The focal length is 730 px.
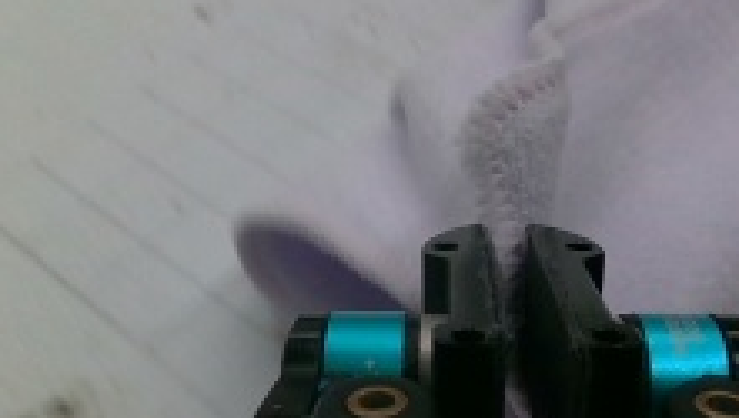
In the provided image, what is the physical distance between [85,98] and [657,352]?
198 mm

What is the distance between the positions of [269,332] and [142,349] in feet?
0.095

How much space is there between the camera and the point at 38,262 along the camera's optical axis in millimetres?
188

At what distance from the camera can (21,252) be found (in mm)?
190

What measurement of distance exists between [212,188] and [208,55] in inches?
2.35

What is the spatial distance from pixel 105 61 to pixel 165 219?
2.86 inches

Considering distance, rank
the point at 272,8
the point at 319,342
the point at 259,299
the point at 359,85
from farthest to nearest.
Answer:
the point at 272,8
the point at 359,85
the point at 259,299
the point at 319,342

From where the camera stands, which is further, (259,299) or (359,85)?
(359,85)

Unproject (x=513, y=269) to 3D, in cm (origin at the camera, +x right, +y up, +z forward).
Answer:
(2.2, -0.9, 10.8)

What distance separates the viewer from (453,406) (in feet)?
0.256

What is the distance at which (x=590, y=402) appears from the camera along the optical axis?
0.075m

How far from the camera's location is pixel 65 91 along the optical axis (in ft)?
0.760

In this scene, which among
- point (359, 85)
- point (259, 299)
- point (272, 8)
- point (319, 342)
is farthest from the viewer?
point (272, 8)

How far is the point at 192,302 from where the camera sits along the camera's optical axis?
0.589ft

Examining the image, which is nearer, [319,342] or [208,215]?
[319,342]

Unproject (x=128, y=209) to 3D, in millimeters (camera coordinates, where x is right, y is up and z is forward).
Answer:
(-63, 0, 200)

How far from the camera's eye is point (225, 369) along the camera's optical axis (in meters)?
0.167

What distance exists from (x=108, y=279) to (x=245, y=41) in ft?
0.326

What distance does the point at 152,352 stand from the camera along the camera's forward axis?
170mm

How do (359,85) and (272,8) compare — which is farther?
(272,8)

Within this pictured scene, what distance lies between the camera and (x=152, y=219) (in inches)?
7.76

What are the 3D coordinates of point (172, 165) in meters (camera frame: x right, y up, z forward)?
(-0.055, 0.012, 0.211)

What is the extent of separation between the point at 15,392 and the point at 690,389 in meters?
0.146
